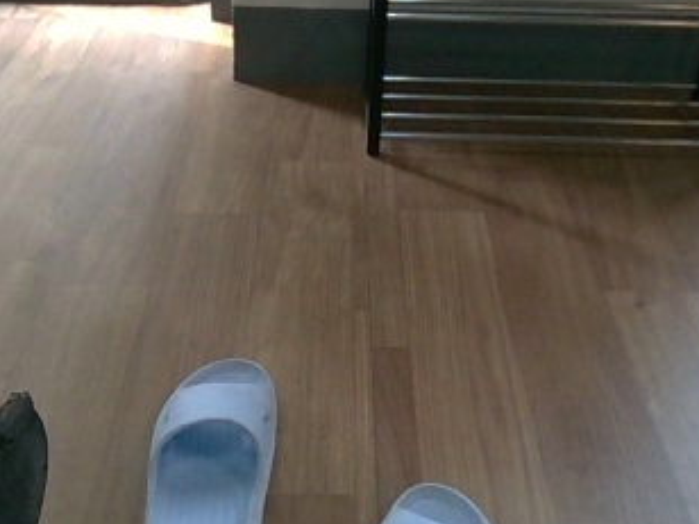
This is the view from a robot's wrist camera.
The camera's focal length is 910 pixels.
estimated depth of point x=443, y=377 (cm) ... 83
point x=541, y=284 depth estimate (cm) ... 95
depth at point x=275, y=189 (cm) ... 110
distance from camera to point x=87, y=513 (cm) ... 71
camera depth of point x=486, y=175 (cm) ... 113
